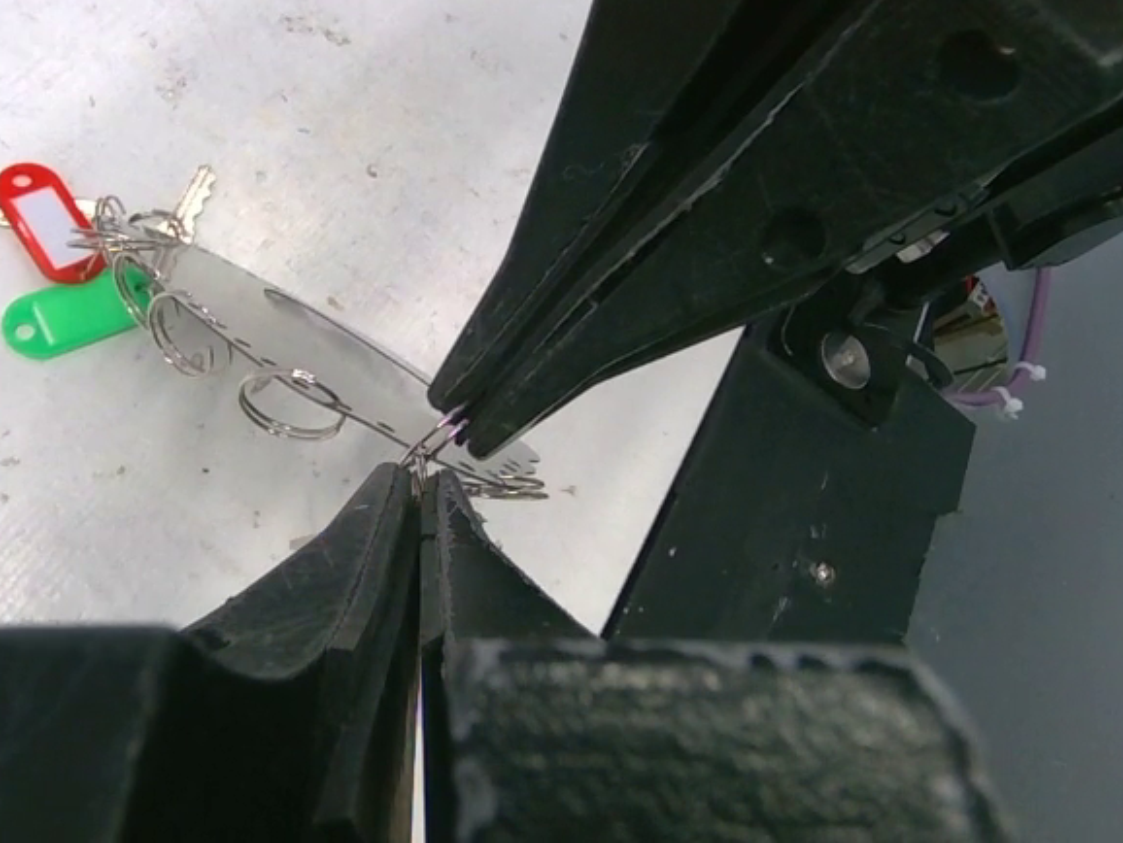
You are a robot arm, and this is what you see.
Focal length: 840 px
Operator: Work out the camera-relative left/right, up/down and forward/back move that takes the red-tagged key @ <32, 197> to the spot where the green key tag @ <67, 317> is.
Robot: right: 0.017 m / down: 0.042 m / back: 0.010 m
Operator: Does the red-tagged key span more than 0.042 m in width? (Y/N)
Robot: N
